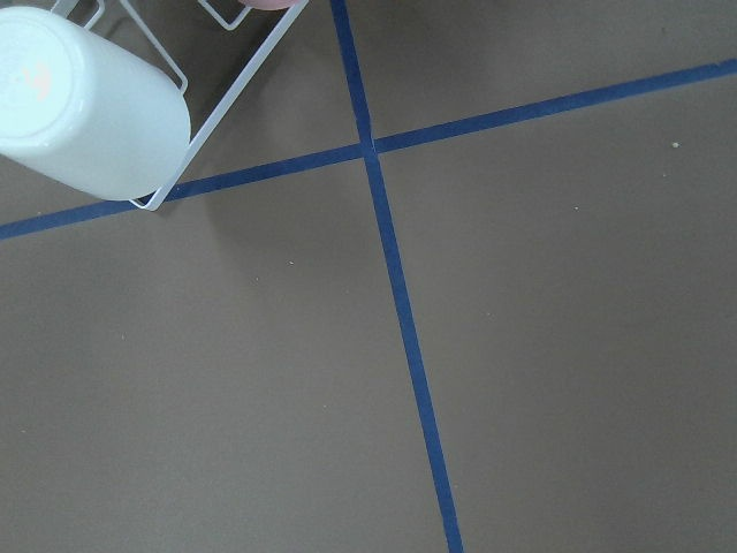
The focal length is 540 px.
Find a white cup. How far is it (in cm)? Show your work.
Pixel: (93, 118)
Edges: (48, 176), (111, 43)
Size in the image = √((111 − 48)² + (176 − 43)²) = 147 px
Real size ≈ 6.1 cm
Distance = focal length × real size / size in the image = 540 × 6.1 / 147 = 22.4 cm
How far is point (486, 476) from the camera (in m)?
0.36
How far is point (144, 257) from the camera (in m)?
0.36
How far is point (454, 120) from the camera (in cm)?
35.3
